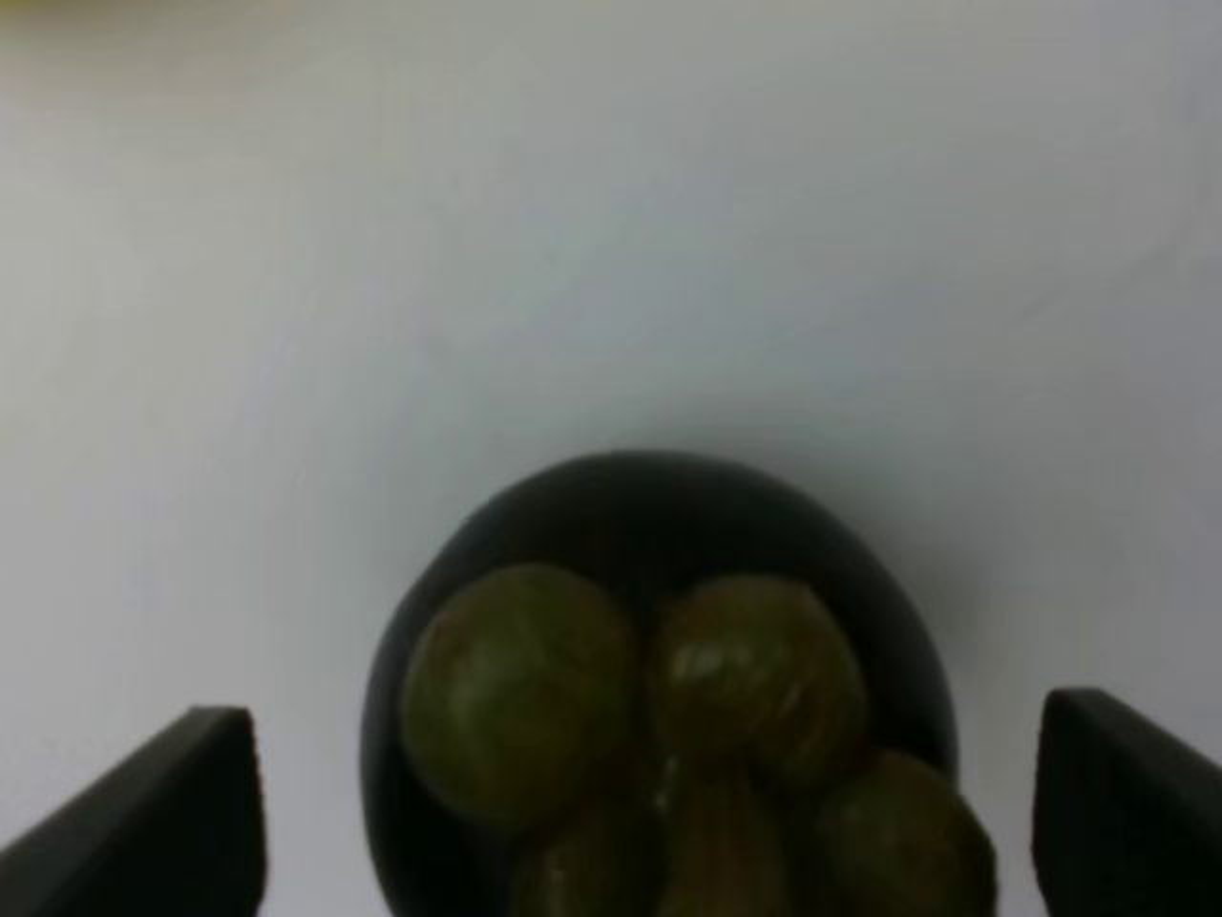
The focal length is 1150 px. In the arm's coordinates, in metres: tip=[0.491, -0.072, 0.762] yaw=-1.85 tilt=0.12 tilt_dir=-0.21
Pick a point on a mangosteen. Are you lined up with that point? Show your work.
Mangosteen: pixel (659, 669)
Where the gripper would land: (655, 761)
Error right in the image ≈ 0.001 m
Error up in the image ≈ 0.016 m
Image right, in the arm's axes = (cos(yaw), sin(yaw)) = (cos(-1.85), sin(-1.85)) = (-0.276, -0.961)
Image up, in the arm's axes = (-sin(yaw), cos(yaw)) = (0.961, -0.276)
Move = error right × image right + error up × image up = 0.001 × (-0.276, -0.961) + 0.016 × (0.961, -0.276) = (0.015, -0.005) m
New position = tip + move = (0.491, -0.072) + (0.015, -0.005) = (0.506, -0.077) m
Distance to move = √(0.015² + (-0.005)²) = 0.016 m
Lined up (within 0.02 m)? 0.016 < 0.02, so yes
